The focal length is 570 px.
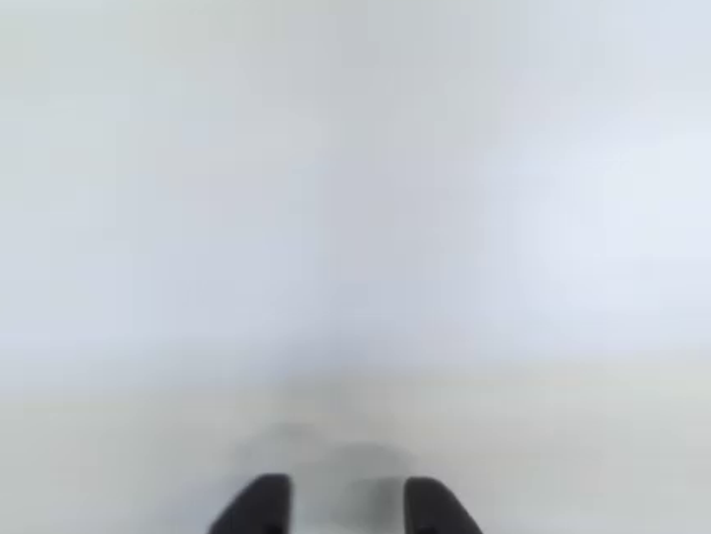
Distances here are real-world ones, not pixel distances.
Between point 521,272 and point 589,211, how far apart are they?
0.02 m

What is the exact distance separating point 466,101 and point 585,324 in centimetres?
5.5

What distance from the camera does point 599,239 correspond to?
129 millimetres

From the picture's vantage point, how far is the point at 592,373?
0.12m

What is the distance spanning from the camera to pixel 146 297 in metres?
0.13

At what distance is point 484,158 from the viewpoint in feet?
0.44

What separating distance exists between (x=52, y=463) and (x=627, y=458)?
12.9 cm

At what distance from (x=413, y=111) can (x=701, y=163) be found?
0.06m

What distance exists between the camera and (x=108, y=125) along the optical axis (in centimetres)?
14.1

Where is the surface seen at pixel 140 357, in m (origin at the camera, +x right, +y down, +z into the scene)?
(-0.051, 0.021, 0.132)

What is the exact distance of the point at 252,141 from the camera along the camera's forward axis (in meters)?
0.14

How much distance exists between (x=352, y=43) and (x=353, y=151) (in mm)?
26

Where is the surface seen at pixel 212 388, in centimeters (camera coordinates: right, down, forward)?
(-3.3, 2.8, 12.9)

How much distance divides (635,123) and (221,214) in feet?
0.30

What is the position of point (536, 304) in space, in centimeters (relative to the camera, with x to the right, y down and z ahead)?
(3.9, 0.8, 12.8)

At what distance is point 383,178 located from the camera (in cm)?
13.4

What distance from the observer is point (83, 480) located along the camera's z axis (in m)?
0.13

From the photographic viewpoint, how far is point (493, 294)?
0.13 m
